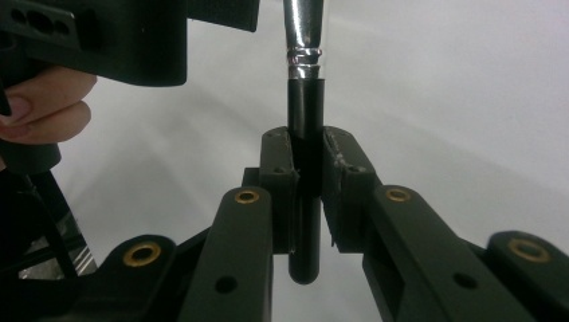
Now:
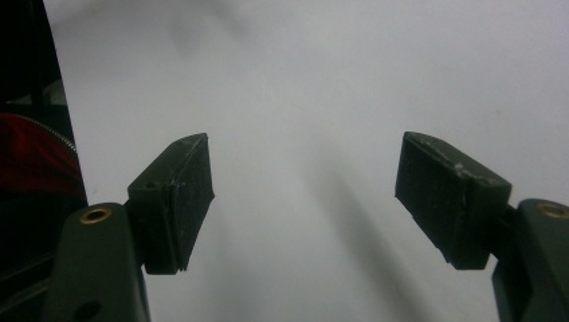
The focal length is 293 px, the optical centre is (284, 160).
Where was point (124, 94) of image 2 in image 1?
hidden
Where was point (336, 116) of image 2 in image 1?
hidden
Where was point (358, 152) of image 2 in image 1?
hidden
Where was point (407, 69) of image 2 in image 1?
[502, 139]
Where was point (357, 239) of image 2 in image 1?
out of view
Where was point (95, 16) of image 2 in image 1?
[105, 169]
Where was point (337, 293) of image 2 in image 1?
out of view
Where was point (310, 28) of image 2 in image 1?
[351, 119]
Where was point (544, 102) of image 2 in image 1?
out of view
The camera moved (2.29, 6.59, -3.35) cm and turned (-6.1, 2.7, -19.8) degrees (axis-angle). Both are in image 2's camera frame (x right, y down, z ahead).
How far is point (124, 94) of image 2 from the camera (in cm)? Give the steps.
Match in image 1: hidden, so can't triangulate
Depth: about 22.9 cm
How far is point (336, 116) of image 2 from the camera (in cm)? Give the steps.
Match in image 1: hidden, so can't triangulate
Depth: about 17.4 cm
